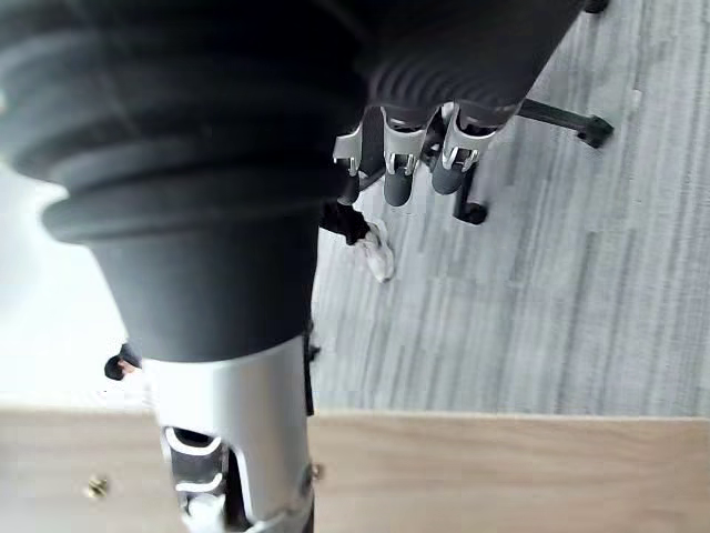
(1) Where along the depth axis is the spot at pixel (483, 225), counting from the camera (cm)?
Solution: 90.0 cm.
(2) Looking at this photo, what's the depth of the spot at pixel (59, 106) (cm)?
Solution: 4.2 cm.
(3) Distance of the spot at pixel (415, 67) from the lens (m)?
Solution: 0.066 m.
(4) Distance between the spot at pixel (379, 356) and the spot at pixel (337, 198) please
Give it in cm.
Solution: 117.9 cm.
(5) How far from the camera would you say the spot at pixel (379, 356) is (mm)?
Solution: 1199 mm.
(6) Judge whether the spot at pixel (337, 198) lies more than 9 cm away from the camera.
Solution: No.
